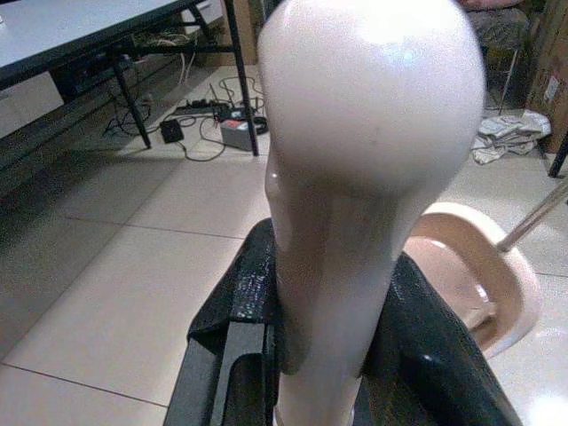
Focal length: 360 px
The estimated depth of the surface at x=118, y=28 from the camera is 0.71 m.
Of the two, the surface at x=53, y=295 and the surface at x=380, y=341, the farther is the surface at x=53, y=295.
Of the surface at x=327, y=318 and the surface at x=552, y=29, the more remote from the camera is the surface at x=552, y=29.
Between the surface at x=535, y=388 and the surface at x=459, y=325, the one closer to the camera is the surface at x=459, y=325.
